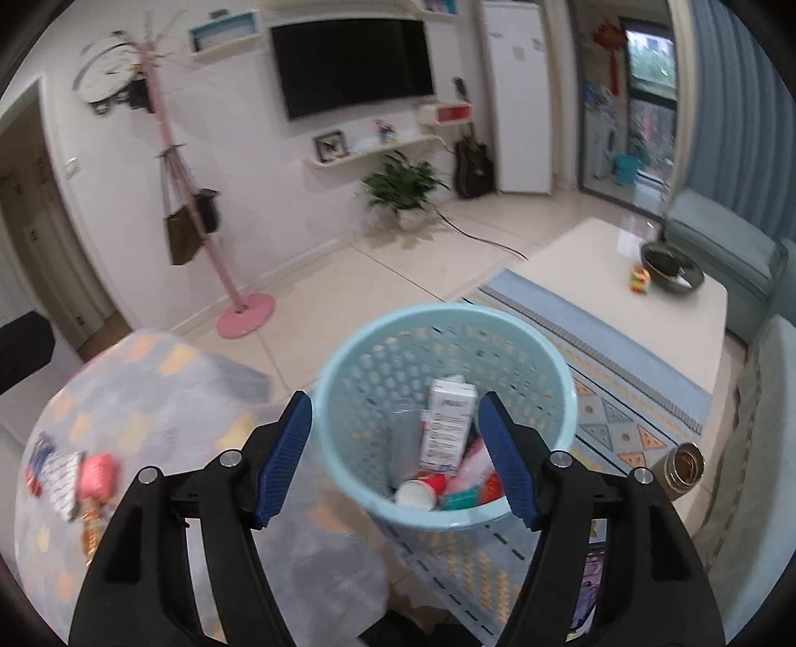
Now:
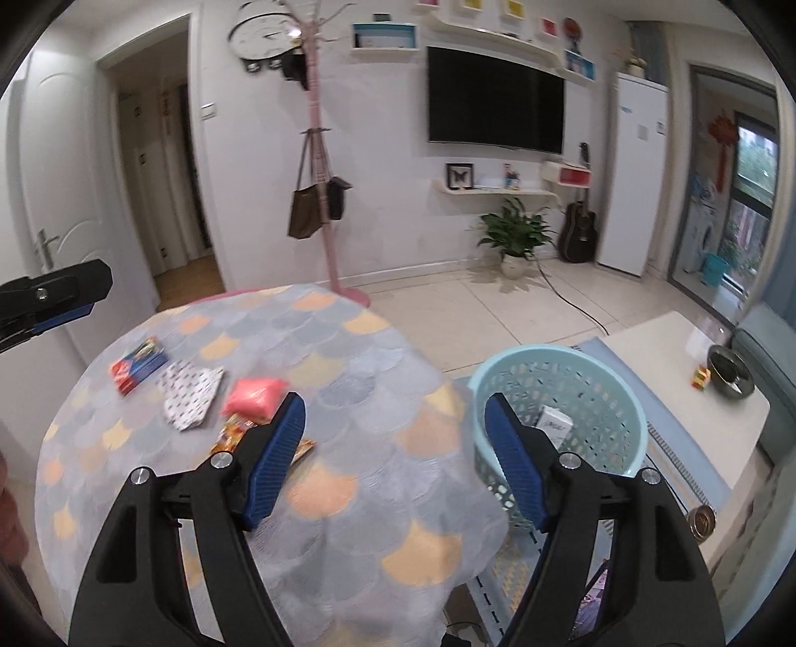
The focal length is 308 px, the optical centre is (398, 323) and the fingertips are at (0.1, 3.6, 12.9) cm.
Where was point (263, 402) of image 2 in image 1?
[97, 482]
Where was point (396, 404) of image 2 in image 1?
[187, 458]
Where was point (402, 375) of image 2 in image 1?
[198, 419]
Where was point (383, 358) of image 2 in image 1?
[184, 401]
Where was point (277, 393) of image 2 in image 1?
[107, 468]
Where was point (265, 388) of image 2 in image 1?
[98, 466]
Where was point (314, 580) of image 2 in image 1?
out of view
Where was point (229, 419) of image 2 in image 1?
[85, 503]
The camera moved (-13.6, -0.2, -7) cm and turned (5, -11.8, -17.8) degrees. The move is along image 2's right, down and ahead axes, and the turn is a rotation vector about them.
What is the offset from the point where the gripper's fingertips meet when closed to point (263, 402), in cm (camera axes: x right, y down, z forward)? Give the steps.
In image 1: (97, 482)
Lens distortion: too large to triangulate
Estimated depth ≈ 24.4 cm
Right of the camera ≈ -11.8 cm
Down from the camera ≈ 6.9 cm
From the fingertips = (right, down, depth) - fingertips = (-11.8, 6.9, 24.4) - (0.1, 3.6, 12.9) = (-11.9, 3.3, 11.5) cm
Would closing now pinch that exact spot? no
